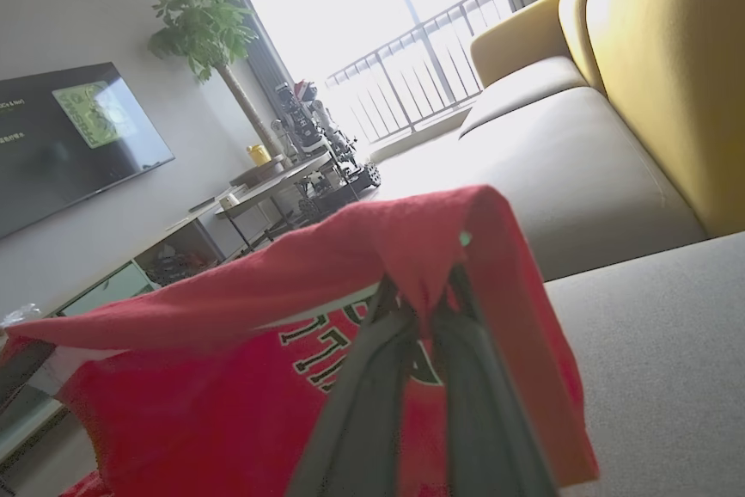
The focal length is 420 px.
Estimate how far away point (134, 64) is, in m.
3.002
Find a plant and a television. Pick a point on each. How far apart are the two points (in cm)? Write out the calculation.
Plant: at (198, 25), depth ≈ 320.1 cm
Television: at (23, 144), depth ≈ 215.0 cm
Gap in the image plane ≈ 116.0 cm
Depth gap = 320.1 − 215.0 = 105.1 cm
Straight-line distance = √(gap in the image plane² + depth gap²) = √(116.0² + 105.1²) = 156.5 cm
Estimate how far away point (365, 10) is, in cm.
392.1
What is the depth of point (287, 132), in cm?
311.9
